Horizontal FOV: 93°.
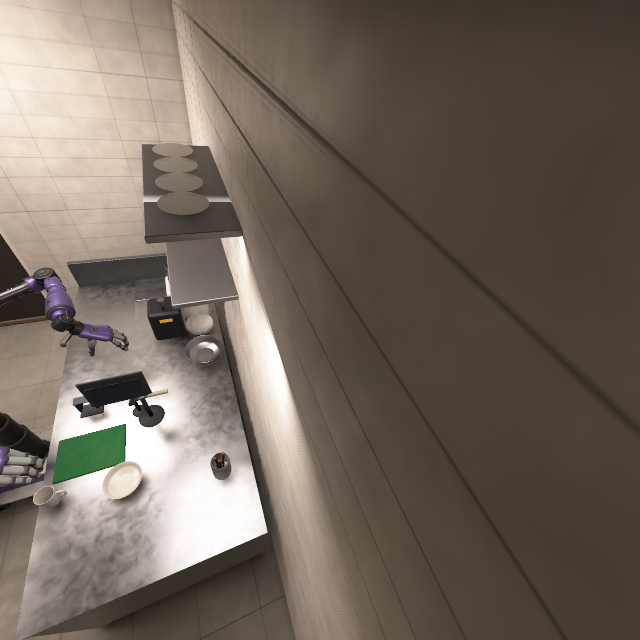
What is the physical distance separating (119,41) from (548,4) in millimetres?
3135

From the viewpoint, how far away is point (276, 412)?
1.125m

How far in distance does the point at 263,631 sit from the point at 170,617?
2.088ft

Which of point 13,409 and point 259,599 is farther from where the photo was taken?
point 13,409

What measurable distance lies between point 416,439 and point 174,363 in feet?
7.804

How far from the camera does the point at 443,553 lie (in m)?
0.315

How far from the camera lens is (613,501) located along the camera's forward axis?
16.4 centimetres

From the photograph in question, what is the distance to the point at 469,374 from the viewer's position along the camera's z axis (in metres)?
0.240

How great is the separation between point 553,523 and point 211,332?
2643mm

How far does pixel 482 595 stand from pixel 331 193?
0.460 meters

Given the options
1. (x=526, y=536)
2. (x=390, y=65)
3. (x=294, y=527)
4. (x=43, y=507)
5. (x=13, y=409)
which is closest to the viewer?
(x=526, y=536)

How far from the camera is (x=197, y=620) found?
2035 millimetres

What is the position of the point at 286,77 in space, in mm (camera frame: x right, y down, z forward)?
(-53, -384, 474)

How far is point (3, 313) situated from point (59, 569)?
3137 millimetres

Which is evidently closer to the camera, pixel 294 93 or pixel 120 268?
pixel 294 93

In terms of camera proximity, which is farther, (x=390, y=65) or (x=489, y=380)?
(x=390, y=65)

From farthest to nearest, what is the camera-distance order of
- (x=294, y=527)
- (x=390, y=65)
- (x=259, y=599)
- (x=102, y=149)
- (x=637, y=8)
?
(x=102, y=149), (x=259, y=599), (x=294, y=527), (x=390, y=65), (x=637, y=8)

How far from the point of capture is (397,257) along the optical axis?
0.298 meters

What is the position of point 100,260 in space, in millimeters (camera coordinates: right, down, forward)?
(-1937, -525, 2643)

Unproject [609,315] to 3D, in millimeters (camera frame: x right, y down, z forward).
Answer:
(146, -2, 151)

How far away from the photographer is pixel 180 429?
78.98 inches

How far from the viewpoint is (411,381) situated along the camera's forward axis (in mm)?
313

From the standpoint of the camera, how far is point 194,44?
1408 millimetres
